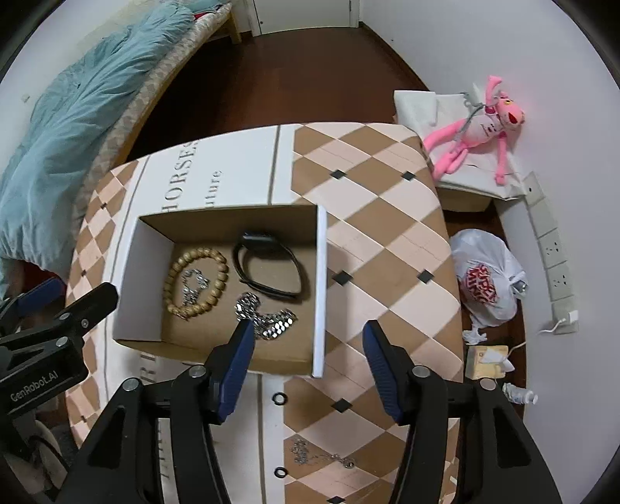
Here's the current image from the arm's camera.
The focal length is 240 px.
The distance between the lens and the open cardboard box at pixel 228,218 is 19 cm.
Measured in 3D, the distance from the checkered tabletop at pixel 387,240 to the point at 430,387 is 18 cm.
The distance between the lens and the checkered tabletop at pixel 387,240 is 23 cm.
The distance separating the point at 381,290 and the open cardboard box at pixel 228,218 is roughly 15 cm.
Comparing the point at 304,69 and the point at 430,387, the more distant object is the point at 304,69.
